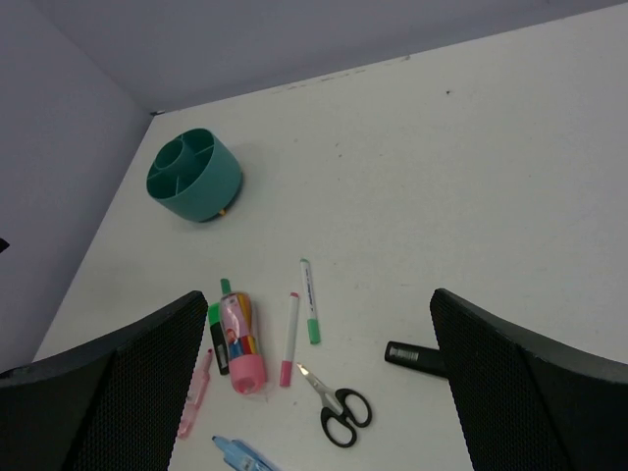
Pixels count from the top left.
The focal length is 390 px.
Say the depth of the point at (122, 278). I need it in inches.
Approx. 28.5 in.
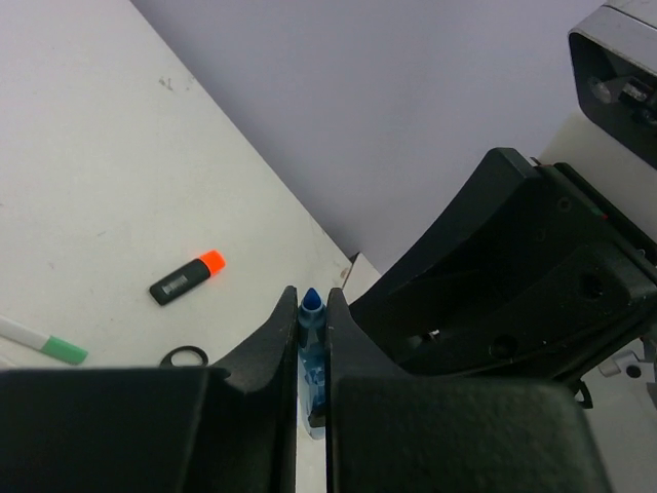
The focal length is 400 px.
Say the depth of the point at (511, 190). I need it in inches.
Approx. 5.6 in.
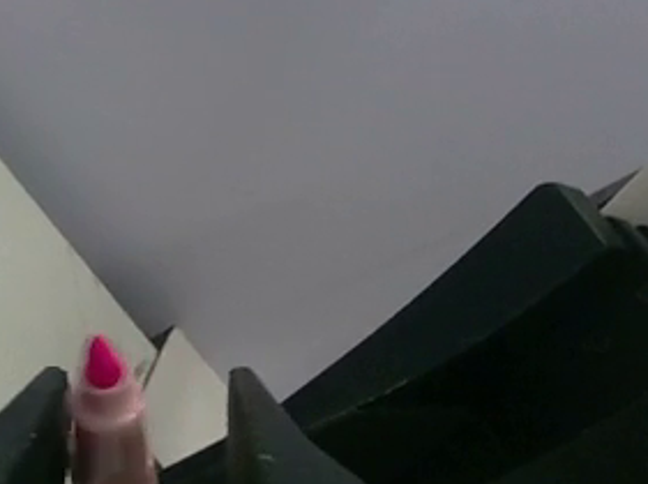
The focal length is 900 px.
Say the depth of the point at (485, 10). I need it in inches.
Approx. 29.6 in.
